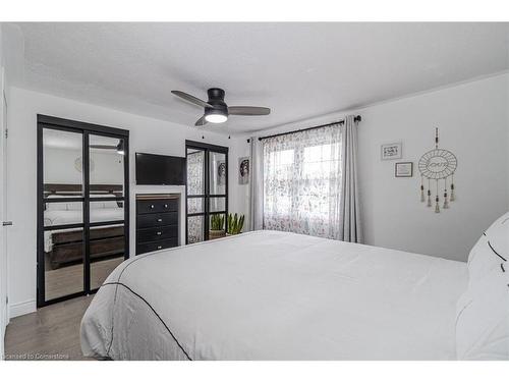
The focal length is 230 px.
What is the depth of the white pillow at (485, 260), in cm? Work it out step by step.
Opposite edges: (483, 234), (508, 287)
Physical span ≈ 31.2 cm
Span in pixels = √((508 - 483)² + (287 - 234)²) = 59 px
Distance from the camera = focal length × physical span / span in pixels = 230 × 31.2 / 59 = 121.6 cm
